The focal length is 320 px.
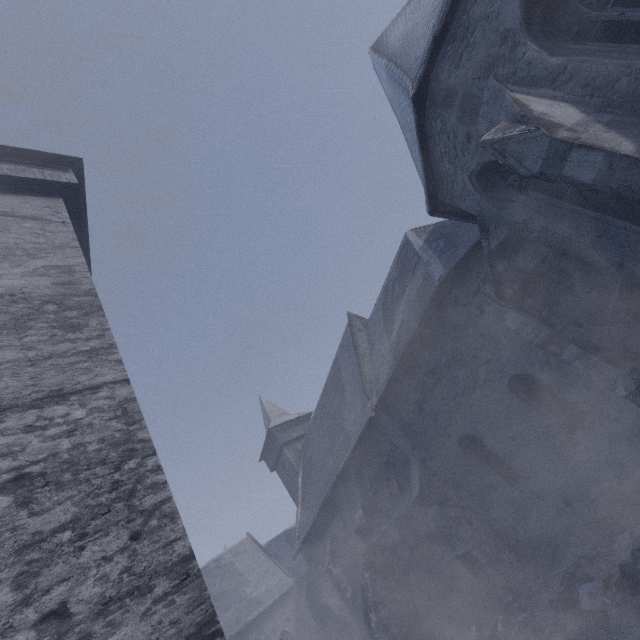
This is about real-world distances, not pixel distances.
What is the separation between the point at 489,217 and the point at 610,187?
11.1ft

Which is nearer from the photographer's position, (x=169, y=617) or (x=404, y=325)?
(x=169, y=617)

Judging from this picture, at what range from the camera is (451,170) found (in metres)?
6.60

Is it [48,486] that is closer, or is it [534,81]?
[48,486]

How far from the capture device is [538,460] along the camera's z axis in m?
9.27

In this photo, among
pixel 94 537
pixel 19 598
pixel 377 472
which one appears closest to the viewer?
pixel 19 598

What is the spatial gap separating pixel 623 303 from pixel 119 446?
7.82 m

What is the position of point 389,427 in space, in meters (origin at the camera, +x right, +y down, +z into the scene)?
(2.82, 4.36, 12.99)

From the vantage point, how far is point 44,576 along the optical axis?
8.43 feet

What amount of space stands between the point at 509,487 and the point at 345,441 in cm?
739

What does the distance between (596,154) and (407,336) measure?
891 cm

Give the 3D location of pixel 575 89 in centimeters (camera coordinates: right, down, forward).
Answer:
(336, -303, 421)

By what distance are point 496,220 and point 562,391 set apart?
5.20m

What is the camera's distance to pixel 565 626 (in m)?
5.95

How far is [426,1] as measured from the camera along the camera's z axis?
20.8 ft

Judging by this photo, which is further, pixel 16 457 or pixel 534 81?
pixel 534 81

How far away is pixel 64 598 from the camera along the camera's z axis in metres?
2.50

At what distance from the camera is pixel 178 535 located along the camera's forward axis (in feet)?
9.98

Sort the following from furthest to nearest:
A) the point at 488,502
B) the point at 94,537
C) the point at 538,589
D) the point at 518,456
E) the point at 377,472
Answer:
1. the point at 377,472
2. the point at 488,502
3. the point at 518,456
4. the point at 538,589
5. the point at 94,537

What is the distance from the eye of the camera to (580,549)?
8.49m

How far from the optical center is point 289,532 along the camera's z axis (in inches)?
1251

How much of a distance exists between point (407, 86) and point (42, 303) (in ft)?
25.5

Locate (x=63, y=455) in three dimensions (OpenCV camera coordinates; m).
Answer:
(-2.67, 1.41, 3.33)
